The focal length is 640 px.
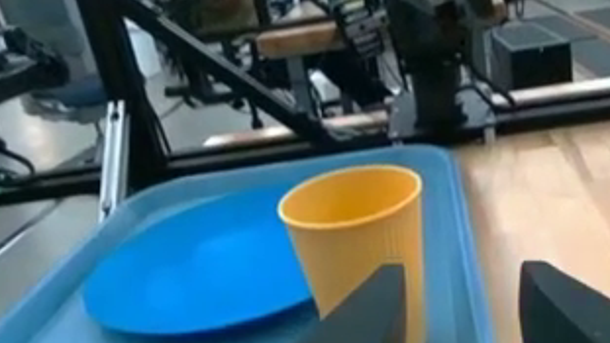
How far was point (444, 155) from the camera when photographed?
2.069 feet

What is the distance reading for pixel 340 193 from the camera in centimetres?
39.1

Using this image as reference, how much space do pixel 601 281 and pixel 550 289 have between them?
364mm

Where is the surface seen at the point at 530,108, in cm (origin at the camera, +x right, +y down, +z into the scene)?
(27.5, -7.7, 74.5)

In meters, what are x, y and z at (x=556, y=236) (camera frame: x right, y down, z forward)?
(0.198, 0.051, 0.478)

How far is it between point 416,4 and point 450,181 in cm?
16.1

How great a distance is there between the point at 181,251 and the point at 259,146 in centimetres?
24.6

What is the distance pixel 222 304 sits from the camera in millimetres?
491

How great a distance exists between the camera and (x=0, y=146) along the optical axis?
91.3 cm

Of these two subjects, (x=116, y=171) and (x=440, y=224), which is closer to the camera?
(x=440, y=224)

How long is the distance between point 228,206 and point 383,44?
0.23 metres

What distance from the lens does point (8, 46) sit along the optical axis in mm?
999

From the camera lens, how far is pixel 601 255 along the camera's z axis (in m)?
0.43

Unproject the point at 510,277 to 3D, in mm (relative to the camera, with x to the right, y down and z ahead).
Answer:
(148, 76, 438)

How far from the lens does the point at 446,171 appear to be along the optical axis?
0.60 meters

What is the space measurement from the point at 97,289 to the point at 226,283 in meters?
0.10

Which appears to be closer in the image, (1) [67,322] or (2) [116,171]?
(1) [67,322]

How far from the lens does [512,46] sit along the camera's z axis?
2.49 m

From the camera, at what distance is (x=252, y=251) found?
572 mm

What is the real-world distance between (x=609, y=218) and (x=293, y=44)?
5.303ft
